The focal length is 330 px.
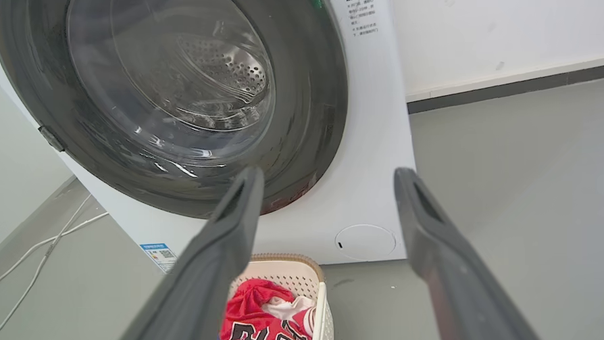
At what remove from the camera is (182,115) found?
1.882ft

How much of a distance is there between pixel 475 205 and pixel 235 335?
1.862 feet

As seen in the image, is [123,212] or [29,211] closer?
[123,212]

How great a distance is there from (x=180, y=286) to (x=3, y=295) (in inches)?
53.29

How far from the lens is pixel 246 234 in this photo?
0.094m

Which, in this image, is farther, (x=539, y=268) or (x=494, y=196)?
(x=494, y=196)

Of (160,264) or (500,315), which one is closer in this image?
(500,315)

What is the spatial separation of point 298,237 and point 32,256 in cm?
104.8

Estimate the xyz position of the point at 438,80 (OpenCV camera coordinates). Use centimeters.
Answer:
(42.7, -28.2, 101.6)

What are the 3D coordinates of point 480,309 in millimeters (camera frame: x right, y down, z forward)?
(35, 27, 64)

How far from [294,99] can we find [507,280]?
509 mm

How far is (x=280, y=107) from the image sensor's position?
0.453 metres

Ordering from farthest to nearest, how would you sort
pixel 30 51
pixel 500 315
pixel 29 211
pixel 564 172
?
1. pixel 29 211
2. pixel 564 172
3. pixel 30 51
4. pixel 500 315

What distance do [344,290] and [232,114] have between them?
41.2 centimetres

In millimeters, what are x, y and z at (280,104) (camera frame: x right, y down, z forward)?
(-29, -89, 448)

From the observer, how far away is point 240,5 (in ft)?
1.240

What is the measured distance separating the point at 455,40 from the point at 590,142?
1.445 ft

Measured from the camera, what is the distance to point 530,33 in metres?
0.878

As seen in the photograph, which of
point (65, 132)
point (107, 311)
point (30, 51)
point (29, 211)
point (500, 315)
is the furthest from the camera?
point (29, 211)

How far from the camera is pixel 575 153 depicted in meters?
0.749

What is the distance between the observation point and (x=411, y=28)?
93.2 cm

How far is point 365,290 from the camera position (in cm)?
66.5

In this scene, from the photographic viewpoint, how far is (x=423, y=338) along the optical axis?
561 millimetres
